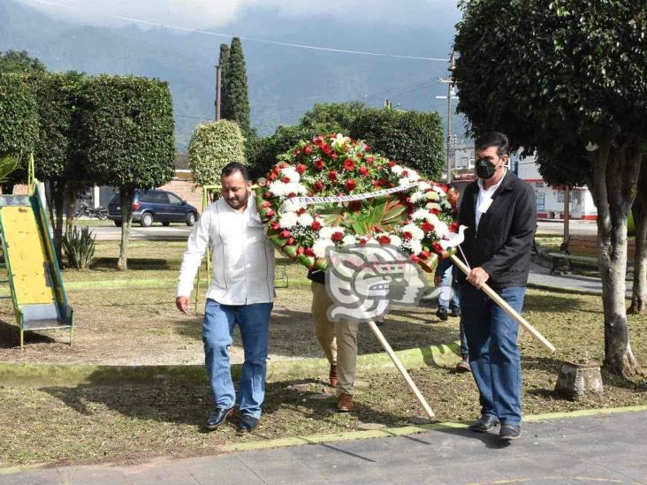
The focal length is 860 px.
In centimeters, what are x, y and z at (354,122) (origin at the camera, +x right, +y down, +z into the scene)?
(95, -365, 2625)

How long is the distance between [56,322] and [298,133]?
85.0ft

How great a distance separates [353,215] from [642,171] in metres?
8.67

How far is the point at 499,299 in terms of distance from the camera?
608 centimetres

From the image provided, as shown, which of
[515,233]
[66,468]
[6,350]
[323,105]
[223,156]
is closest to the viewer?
[66,468]

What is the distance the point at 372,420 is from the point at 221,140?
27.8 meters

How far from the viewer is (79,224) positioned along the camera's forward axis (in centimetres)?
4509

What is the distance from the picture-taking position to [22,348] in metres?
10.0

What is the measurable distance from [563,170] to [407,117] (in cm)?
1140

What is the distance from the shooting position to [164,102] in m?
20.1

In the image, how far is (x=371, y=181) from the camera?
7.14m

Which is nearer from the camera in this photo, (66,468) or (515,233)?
(66,468)

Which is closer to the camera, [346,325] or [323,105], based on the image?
[346,325]

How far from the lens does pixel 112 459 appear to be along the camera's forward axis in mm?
5594

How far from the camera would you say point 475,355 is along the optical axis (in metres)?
6.62

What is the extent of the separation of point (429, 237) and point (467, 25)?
3.06 meters

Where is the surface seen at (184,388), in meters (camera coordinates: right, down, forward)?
(-1.27, 1.33, 7.90)

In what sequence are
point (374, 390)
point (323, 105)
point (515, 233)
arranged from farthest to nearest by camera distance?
point (323, 105) > point (374, 390) > point (515, 233)

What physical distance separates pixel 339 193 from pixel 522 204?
149cm

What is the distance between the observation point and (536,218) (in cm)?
657

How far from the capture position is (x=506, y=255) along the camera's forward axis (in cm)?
628

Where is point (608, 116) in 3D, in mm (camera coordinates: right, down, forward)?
(2640, -1170, 7996)

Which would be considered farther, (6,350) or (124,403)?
(6,350)
